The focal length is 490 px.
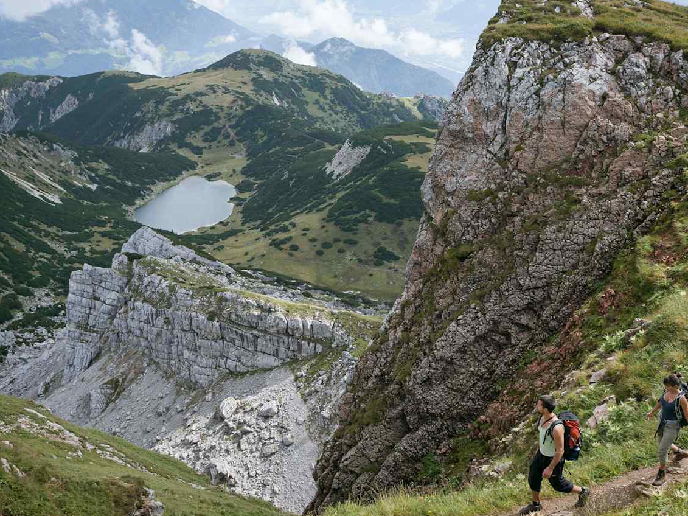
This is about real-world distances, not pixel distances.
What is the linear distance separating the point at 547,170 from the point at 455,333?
10484mm

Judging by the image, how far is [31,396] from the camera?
81.4 meters

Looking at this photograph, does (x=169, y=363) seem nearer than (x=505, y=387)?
No

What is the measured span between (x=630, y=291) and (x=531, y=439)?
7619 millimetres

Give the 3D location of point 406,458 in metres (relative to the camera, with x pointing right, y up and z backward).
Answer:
(2.82, -9.01, -21.65)

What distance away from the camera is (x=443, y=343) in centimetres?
2261

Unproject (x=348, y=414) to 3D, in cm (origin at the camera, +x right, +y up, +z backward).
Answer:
(30, -912, -2841)

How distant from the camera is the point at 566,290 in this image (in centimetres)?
2043

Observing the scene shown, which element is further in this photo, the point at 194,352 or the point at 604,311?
the point at 194,352

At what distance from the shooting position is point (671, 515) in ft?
25.8

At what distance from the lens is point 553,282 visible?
21.1 meters

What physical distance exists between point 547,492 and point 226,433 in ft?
161

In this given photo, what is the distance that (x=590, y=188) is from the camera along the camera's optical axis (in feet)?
74.6

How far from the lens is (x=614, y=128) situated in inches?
951

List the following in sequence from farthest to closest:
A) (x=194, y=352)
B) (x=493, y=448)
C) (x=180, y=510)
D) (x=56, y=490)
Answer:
(x=194, y=352) → (x=180, y=510) → (x=56, y=490) → (x=493, y=448)

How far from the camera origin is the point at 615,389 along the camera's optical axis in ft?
43.9

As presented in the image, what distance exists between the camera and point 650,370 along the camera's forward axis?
519 inches

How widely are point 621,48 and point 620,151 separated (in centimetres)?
817

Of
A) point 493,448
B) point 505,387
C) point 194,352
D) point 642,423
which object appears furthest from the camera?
point 194,352

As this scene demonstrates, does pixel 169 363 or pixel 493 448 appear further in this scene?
pixel 169 363

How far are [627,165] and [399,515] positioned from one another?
19100 millimetres

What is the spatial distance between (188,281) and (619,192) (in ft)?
225

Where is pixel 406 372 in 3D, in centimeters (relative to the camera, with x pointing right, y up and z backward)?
(317, -579, -2431)
